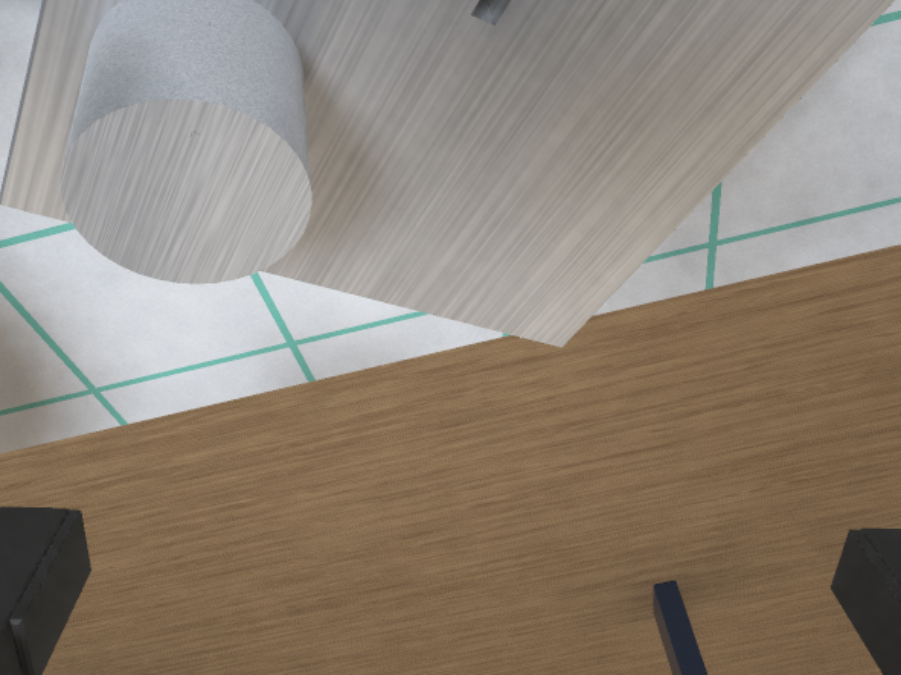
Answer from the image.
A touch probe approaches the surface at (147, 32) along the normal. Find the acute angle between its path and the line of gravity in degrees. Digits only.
90
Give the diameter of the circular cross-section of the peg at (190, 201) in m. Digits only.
0.03
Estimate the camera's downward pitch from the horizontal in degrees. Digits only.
38
